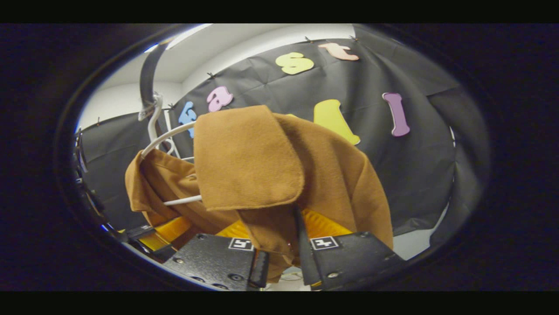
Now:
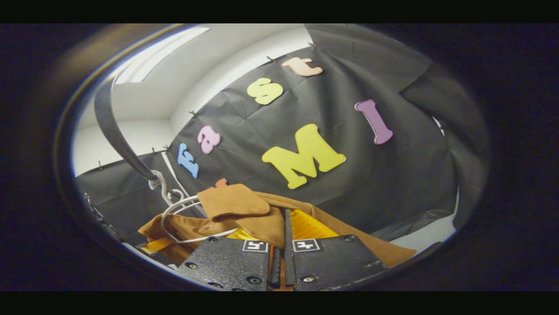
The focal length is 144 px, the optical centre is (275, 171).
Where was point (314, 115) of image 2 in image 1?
[339, 93]
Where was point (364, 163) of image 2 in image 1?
[376, 151]
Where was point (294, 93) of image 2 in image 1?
[323, 71]
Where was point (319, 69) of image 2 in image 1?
[356, 57]
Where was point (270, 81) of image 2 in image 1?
[303, 56]
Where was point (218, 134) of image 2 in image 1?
[231, 95]
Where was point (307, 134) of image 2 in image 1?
[327, 107]
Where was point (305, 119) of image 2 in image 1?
[329, 94]
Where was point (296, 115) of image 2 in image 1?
[320, 90]
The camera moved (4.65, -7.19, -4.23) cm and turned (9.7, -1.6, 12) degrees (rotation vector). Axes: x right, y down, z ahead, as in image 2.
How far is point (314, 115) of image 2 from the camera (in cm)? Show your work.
Same point in image 1: (339, 93)
Lens distortion: too large to triangulate
Depth by eye ≈ 69.8 cm
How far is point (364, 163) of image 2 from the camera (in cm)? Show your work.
Same point in image 1: (376, 151)
Lens distortion: too large to triangulate
Depth by eye ≈ 65.5 cm
